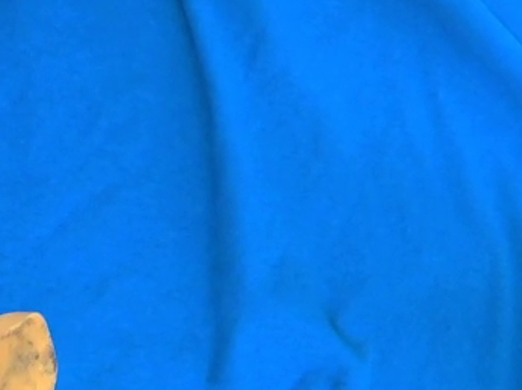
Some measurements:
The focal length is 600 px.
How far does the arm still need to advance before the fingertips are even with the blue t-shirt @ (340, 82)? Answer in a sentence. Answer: The axial distance from the jaws to the blue t-shirt @ (340, 82) is 6.4 in.
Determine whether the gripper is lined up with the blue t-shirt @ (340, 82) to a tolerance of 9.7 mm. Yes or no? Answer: no
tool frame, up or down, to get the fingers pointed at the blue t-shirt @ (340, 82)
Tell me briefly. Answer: Move the gripper down.
